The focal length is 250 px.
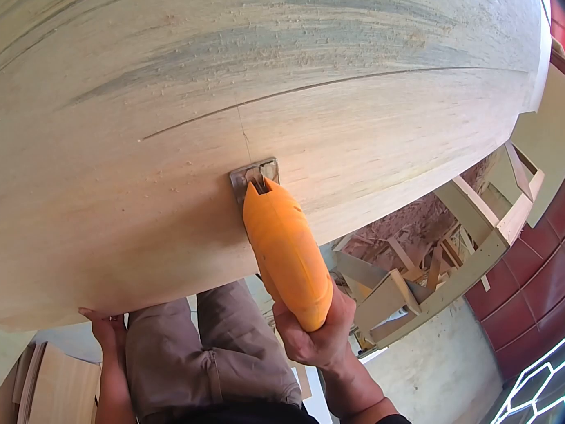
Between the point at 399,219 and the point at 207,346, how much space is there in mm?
1964

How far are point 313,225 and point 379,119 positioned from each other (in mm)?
223

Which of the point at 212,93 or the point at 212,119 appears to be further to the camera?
the point at 212,119

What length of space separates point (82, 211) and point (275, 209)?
0.242 m

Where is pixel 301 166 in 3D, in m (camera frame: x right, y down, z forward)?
(0.027, -0.062, 0.341)

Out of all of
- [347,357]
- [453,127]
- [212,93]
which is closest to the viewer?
[212,93]

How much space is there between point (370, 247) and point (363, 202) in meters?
1.826

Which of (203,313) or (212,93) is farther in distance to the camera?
(203,313)

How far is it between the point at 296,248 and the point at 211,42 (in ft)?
0.663

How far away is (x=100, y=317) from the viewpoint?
16.67 inches

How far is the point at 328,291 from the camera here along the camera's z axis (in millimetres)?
209

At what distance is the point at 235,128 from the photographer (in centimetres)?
26.1

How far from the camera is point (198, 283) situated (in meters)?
0.465

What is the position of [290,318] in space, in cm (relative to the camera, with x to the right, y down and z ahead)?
(1.1, 10.6, 23.7)

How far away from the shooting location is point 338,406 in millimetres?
328

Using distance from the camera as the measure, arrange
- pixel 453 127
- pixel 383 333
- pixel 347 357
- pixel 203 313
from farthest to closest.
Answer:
pixel 383 333
pixel 203 313
pixel 453 127
pixel 347 357

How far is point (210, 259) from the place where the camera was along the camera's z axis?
0.421 m

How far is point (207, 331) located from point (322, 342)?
403 millimetres

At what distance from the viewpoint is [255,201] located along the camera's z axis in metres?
0.275

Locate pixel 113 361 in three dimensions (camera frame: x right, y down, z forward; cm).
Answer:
(-32.8, 31.7, 36.2)

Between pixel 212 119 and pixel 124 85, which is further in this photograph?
pixel 212 119

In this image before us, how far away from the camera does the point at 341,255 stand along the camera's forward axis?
1.790 metres

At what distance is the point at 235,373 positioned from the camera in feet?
1.411
